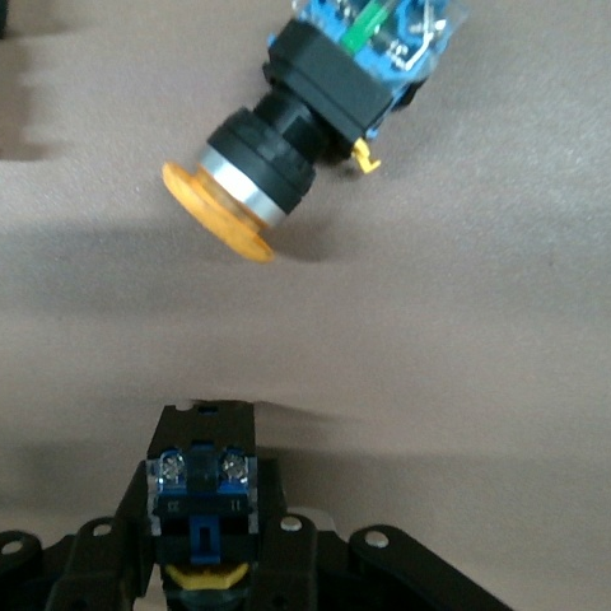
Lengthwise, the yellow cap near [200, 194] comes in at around 4 cm.
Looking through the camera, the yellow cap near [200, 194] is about 12 cm away.
